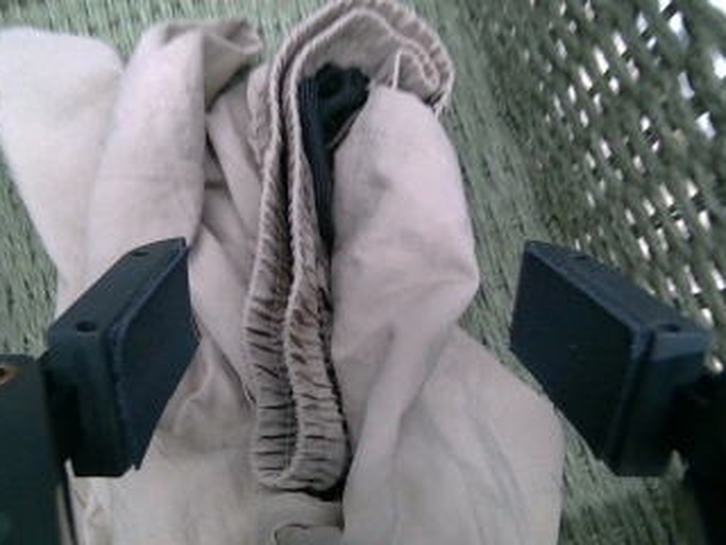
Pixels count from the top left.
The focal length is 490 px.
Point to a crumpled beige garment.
(330,341)
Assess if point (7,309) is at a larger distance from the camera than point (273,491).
Yes
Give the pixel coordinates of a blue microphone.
The camera can't see the blue microphone from here.
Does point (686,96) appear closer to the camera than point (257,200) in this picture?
Yes
